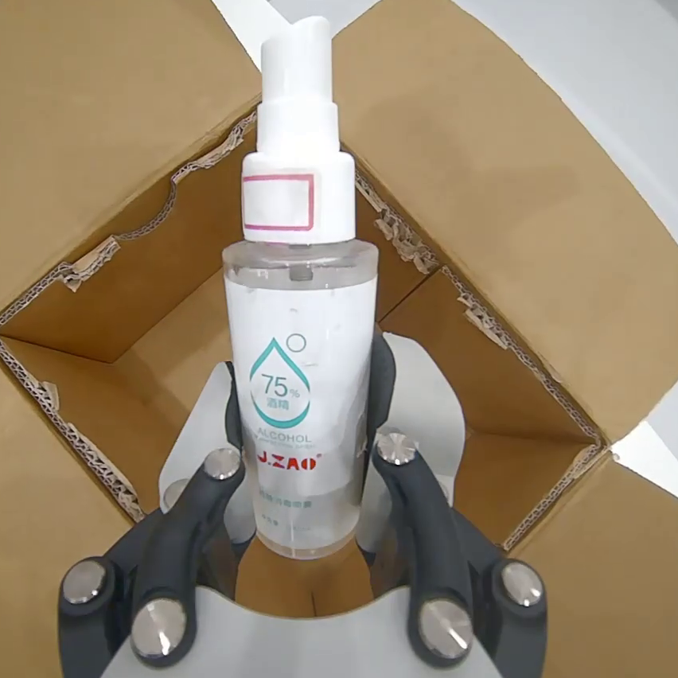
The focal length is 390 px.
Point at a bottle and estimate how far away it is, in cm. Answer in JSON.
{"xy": [301, 279], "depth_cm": 8.6}
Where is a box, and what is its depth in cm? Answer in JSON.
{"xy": [50, 165], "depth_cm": 20.2}
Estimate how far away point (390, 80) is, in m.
0.231
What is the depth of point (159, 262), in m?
0.284
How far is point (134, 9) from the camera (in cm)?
19.7
